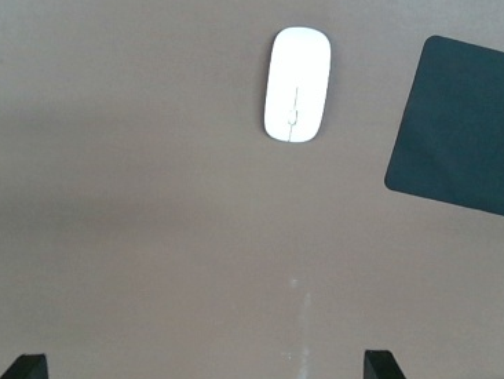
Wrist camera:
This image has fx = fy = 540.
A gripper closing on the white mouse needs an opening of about 57 millimetres.
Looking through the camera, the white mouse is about 518 millimetres away.
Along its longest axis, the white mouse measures 111 millimetres.
